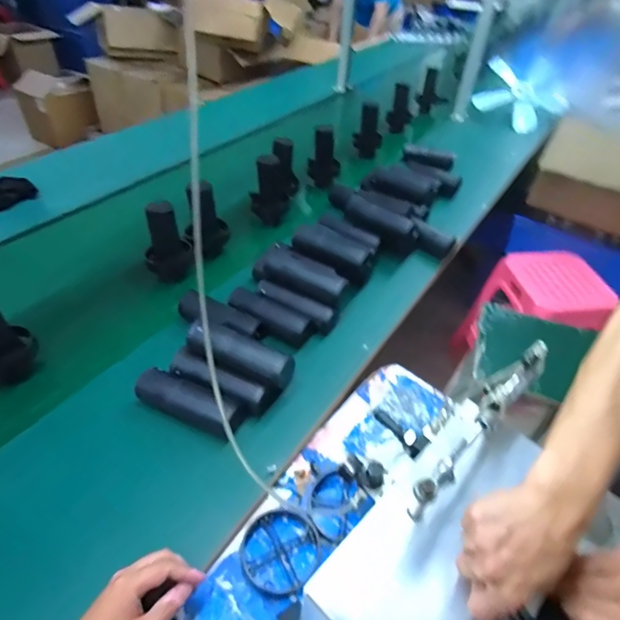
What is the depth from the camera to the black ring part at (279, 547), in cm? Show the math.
Edge pixels: (280, 508), (280, 597)
Real size across the view ≈ 11.5 cm
Size in pixels = 597 - 508 = 89 px
Focal length ≈ 440 px
Depth = focal length * real size / size in pixels = 440 * 11.5 / 89 = 56.9 cm
